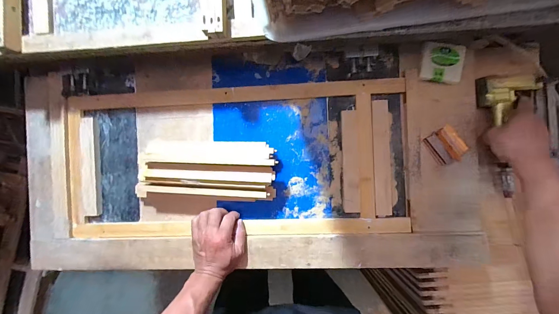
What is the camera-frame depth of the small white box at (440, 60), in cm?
48.5
